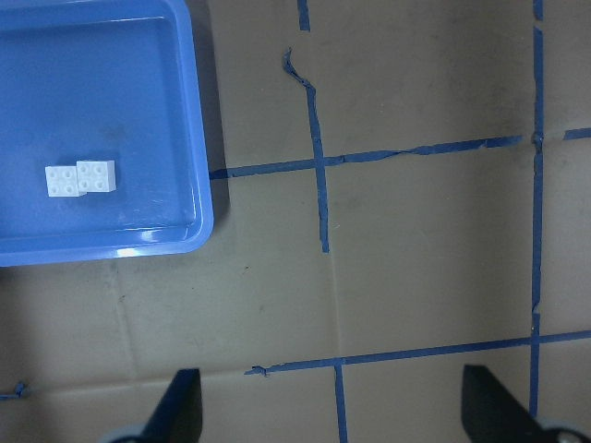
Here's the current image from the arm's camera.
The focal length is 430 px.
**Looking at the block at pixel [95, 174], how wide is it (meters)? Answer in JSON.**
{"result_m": 0.036}

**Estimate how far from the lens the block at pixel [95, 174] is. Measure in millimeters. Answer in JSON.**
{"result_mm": 443}

